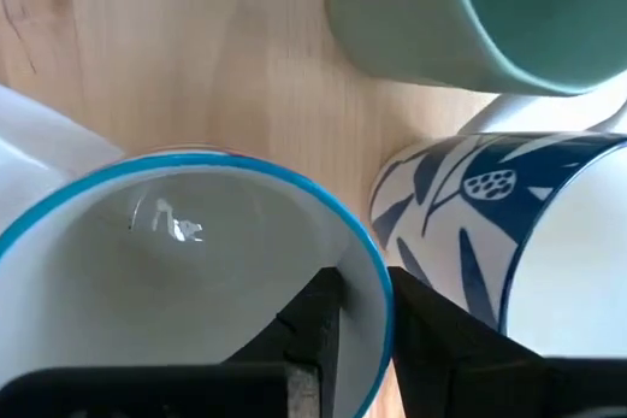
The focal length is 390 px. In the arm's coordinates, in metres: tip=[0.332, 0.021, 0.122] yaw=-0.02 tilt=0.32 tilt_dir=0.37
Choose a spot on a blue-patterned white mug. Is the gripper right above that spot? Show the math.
Blue-patterned white mug: pixel (544, 223)
Going straight down, the gripper lands at: (364, 284)
Gap right in the image ≈ 0.043 m
Gap up in the image ≈ 0.019 m
Image right, in the arm's axes = (cos(yaw), sin(yaw)) = (cos(-0.02), sin(-0.02)) = (1.000, -0.020)
Image up, in the arm's axes = (-sin(yaw), cos(yaw)) = (0.020, 1.000)
Move = gap right × image right + gap up × image up = 0.043 × (1.000, -0.020) + 0.019 × (0.020, 1.000) = (0.043, 0.018) m
Target = tip + move = (0.332, 0.021) + (0.043, 0.018) = (0.375, 0.039) m
Length of the move = √(0.043² + 0.018²) = 0.047 m
Lined up (within 0.02 m)? 0.047 ≥ 0.02, so no
